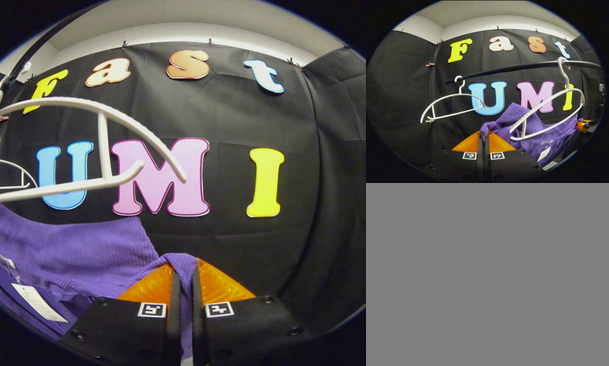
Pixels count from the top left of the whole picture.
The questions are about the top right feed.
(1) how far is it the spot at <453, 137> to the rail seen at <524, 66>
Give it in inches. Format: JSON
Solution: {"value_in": 39.4}
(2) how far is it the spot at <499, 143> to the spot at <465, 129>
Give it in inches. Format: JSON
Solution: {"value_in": 28.6}
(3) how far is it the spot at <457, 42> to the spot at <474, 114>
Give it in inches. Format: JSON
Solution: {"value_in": 36.5}
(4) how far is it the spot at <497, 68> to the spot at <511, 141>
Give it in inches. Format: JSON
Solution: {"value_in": 8.9}
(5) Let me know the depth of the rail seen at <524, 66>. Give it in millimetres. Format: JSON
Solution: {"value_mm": 189}
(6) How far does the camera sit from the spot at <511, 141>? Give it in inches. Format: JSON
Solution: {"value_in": 5.5}
